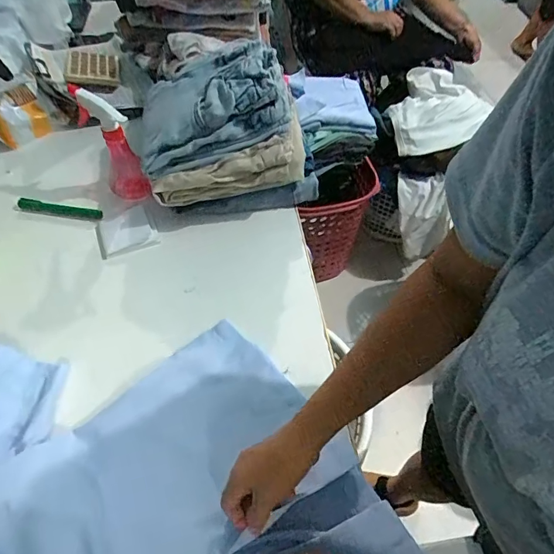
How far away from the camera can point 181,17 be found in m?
0.81

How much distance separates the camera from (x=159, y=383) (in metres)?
0.51

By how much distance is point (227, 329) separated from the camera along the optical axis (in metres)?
0.57

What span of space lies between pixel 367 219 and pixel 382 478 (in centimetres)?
81.8

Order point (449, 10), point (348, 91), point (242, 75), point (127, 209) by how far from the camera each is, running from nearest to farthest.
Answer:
1. point (242, 75)
2. point (127, 209)
3. point (348, 91)
4. point (449, 10)

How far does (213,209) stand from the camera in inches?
26.95

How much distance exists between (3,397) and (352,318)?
108.0 centimetres

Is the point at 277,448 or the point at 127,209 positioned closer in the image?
the point at 277,448

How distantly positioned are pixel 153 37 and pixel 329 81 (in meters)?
0.50

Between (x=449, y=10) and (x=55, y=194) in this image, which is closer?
(x=55, y=194)

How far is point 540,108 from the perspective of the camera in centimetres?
22.7

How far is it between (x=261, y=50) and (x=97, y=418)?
53.3cm

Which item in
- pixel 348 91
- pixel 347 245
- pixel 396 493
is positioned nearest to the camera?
pixel 396 493

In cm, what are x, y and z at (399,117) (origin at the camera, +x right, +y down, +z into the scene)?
(37.7, -49.3, 129.8)

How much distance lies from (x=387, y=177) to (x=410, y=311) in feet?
3.53

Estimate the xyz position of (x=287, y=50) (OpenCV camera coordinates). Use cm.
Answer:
(3.8, -84.5, 156.8)

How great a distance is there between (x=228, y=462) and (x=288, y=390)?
0.11m

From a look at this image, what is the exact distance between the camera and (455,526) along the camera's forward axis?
3.413ft

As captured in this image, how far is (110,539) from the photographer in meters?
0.40

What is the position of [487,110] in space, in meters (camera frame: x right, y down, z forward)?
(0.638, -0.505, 1.272)

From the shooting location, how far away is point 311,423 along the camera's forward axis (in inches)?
15.28

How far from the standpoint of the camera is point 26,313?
1.961 ft

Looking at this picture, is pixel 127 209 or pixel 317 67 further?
pixel 317 67
